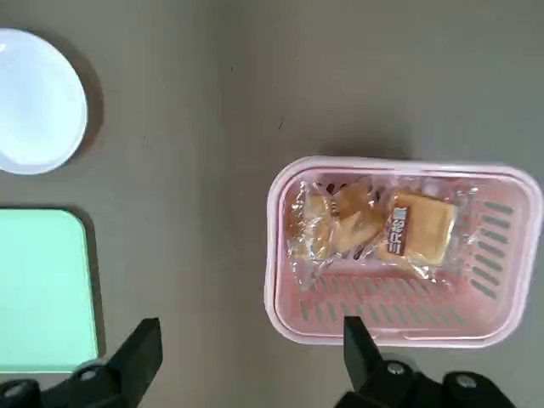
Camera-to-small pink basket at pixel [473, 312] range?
39.1 centimetres

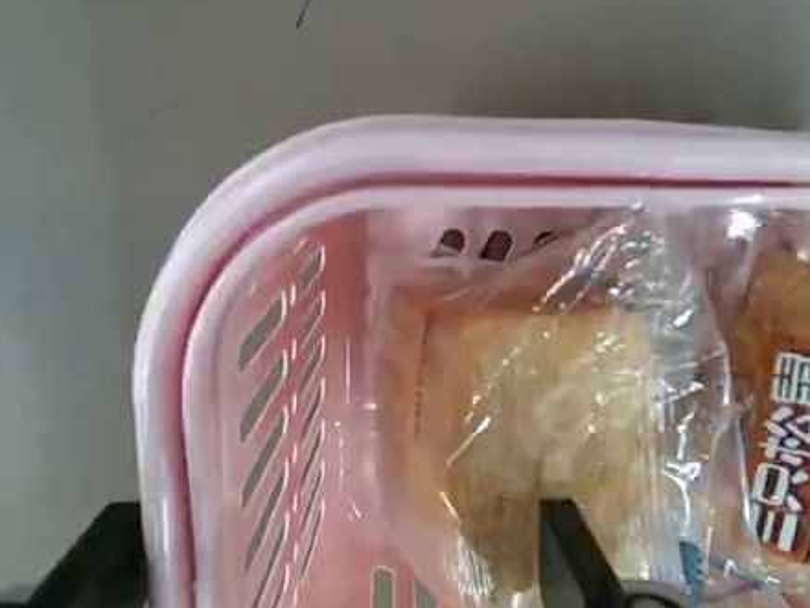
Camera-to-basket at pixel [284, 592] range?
21.7 centimetres

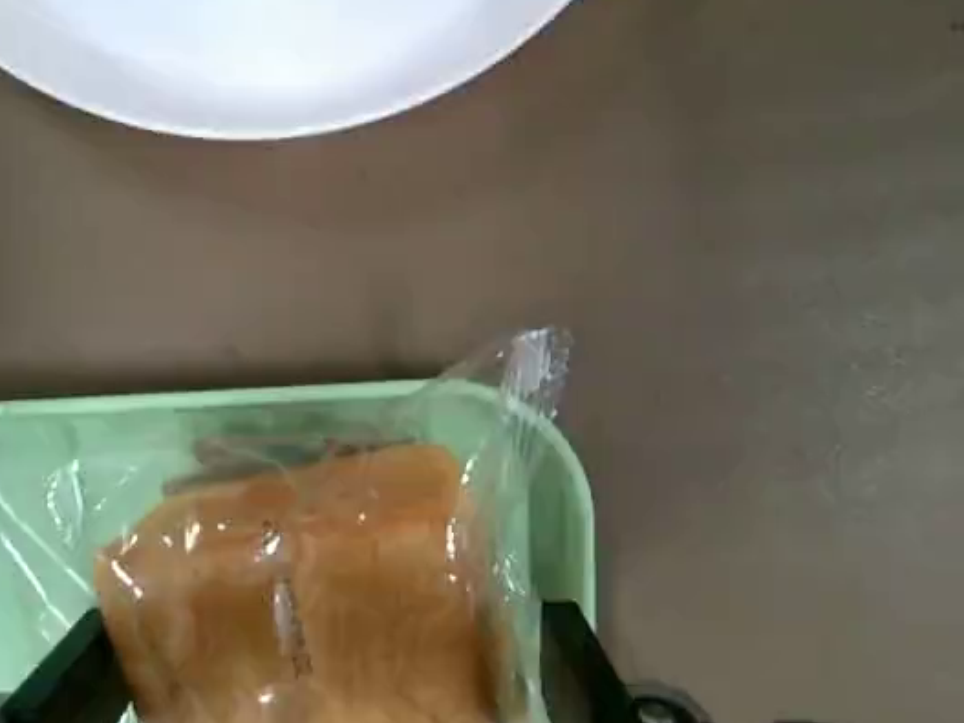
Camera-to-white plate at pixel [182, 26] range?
16.0 centimetres

